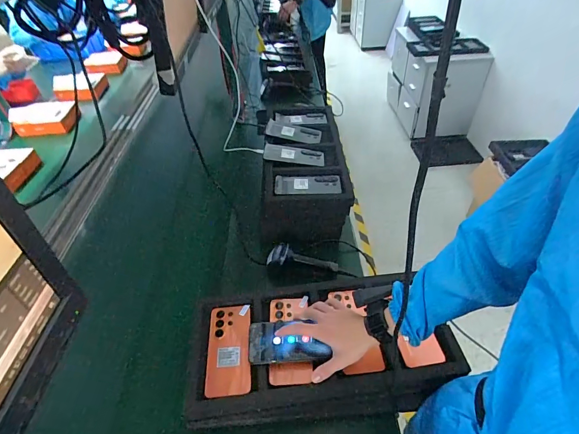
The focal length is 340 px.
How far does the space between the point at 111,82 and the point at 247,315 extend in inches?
66.17

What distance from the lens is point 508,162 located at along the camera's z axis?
4.761 feet

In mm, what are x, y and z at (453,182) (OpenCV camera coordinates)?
(1006, -208, 2024)

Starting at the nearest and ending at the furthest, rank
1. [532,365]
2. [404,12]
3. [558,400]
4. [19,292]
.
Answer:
[19,292], [558,400], [532,365], [404,12]

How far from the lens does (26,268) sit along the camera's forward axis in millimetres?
240

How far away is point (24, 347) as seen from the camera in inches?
9.35

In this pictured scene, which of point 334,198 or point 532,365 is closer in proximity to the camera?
point 532,365

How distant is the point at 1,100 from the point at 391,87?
219.0 centimetres

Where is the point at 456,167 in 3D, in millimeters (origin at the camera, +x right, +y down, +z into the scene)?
(1035, -305, 2052)

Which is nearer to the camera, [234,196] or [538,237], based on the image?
[538,237]

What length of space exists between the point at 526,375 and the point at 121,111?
212.0 cm

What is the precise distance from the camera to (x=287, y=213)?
886mm

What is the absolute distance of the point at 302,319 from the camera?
0.646m

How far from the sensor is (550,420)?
28.2 centimetres

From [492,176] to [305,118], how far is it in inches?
39.61

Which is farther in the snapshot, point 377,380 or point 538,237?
point 377,380

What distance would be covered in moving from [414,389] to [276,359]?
250 millimetres

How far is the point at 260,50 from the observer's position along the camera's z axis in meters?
1.630

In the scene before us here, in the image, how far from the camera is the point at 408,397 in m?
0.591

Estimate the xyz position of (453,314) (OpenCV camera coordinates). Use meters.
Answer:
(0.231, 0.137, 0.463)

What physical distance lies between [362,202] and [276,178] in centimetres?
145.8

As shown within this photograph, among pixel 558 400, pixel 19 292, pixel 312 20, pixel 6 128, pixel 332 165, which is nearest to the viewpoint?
pixel 19 292

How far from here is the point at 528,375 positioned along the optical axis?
1.032ft
